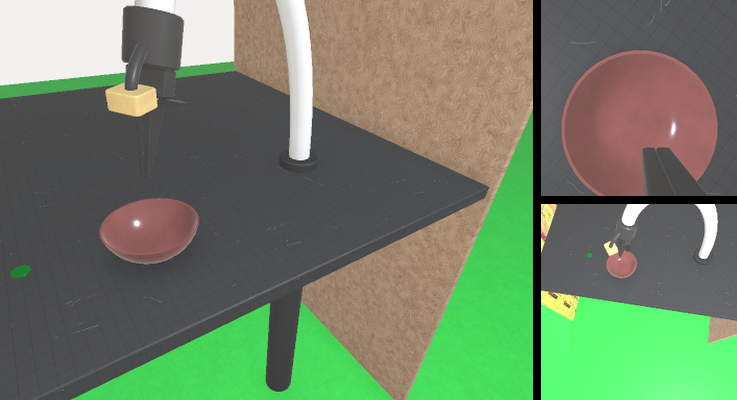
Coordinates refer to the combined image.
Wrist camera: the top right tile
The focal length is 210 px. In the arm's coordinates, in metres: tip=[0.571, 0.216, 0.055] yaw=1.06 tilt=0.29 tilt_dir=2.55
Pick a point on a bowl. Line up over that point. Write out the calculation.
Bowl: pixel (636, 119)
Spot straight below the gripper: (631, 121)
Gap right in the picture ≈ 0.005 m
Gap up in the picture ≈ 0.002 m
Picture right, in the arm's axes = (cos(yaw), sin(yaw)) = (cos(1.06), sin(1.06)) = (0.489, 0.872)
Picture up, in the arm's axes = (-sin(yaw), cos(yaw)) = (-0.872, 0.489)
Move = gap right * picture right + gap up * picture up = 0.005 * (0.489, 0.872) + 0.002 * (-0.872, 0.489) = (0.001, 0.005) m
New position = tip + move = (0.571, 0.216) + (0.001, 0.005) = (0.572, 0.221) m
Length of the move = sqrt(0.001^2 + 0.005^2) = 0.005 m
Lined up before moving (within 0.02 m)? 0.005 < 0.02, so yes
